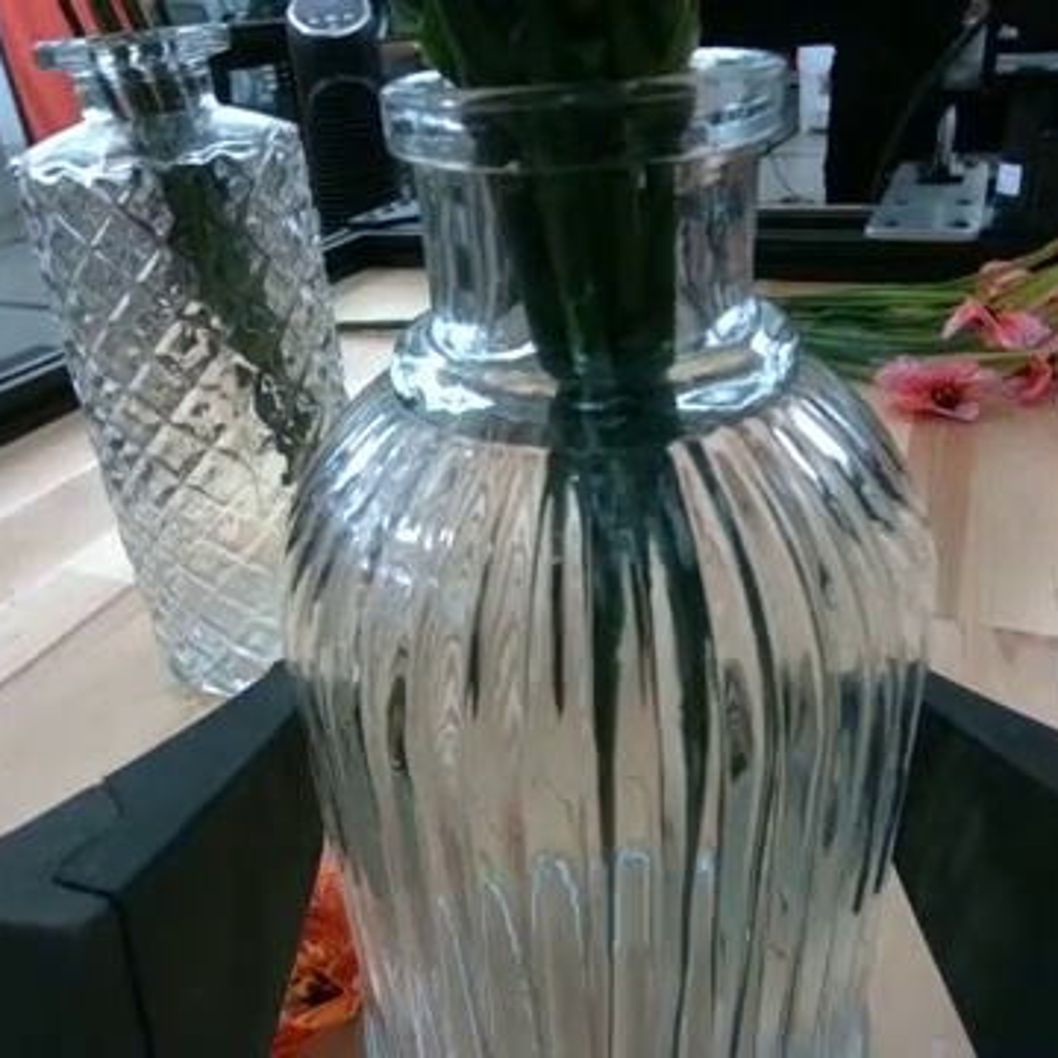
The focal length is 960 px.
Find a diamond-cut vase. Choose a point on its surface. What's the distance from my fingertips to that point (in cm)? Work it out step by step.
Where the fingertips would meet: pixel (605, 703), depth ~ 11.0 cm
Diamond-cut vase: pixel (171, 383), depth ~ 18.3 cm
Ahead = object depth - fingertip depth = 18.3 - 11.0 = 7.3 cm
Right of the fingertips ~ -7.7 cm
Down from the fingertips ~ -4.9 cm
Distance = sqrt(ahead**2 + right**2 + down**2) = sqrt(7.3**2 + (-7.7)**2 + (-4.9)**2) = 11.7 cm
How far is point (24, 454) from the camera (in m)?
0.348
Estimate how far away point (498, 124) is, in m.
0.067
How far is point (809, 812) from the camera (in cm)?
8.1
